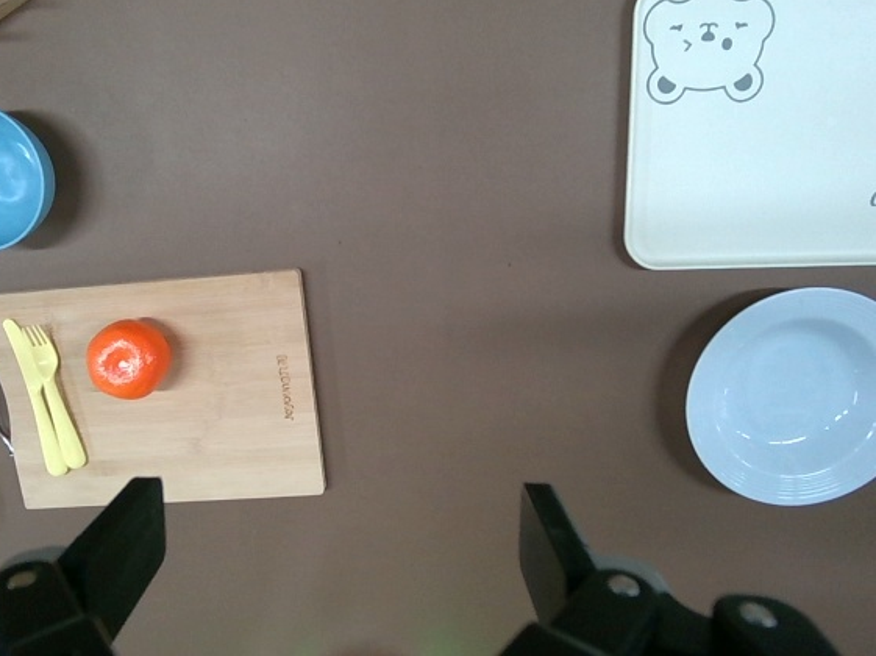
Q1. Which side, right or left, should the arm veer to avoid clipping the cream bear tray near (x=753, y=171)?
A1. left

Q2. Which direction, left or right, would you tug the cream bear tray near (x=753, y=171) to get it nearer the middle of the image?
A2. left

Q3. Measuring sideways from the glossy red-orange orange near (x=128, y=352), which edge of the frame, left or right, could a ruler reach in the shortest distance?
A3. left

